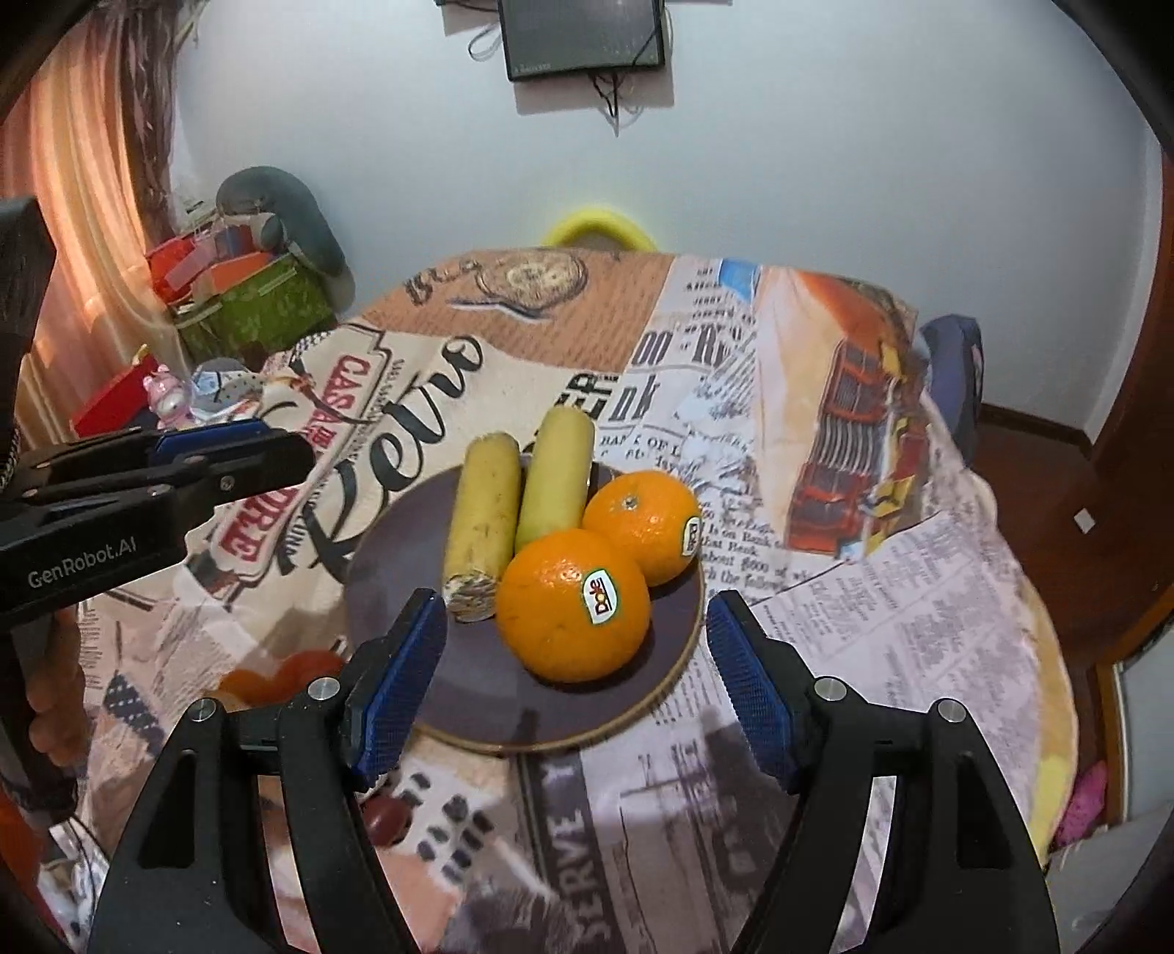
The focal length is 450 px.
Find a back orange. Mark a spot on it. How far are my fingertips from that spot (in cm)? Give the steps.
Where the fingertips would meet: at (577, 610), depth ≈ 12.9 cm
Back orange: at (644, 526), depth ≈ 21.6 cm
Forward = object depth - fingertip depth = 21.6 - 12.9 = 8.7 cm
Right of the fingertips ≈ 3.3 cm
Down from the fingertips ≈ -1.7 cm
Distance = √(forward² + right² + down²) = √(8.7² + 3.3² + (-1.7)²) = 9.5 cm
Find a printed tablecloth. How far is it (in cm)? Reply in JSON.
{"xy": [842, 587], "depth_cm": 22.3}
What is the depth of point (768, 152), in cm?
85.3
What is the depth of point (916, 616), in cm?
19.8
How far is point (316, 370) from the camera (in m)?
0.400
